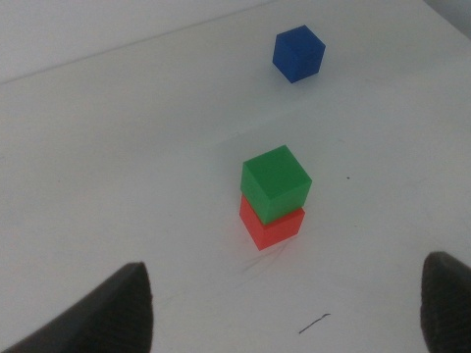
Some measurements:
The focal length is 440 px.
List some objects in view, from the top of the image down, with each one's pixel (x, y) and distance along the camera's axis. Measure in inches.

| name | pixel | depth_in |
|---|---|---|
| blue cube | [298, 54] | 24.1 |
| green cube | [274, 183] | 17.1 |
| red cube | [264, 236] | 18.9 |

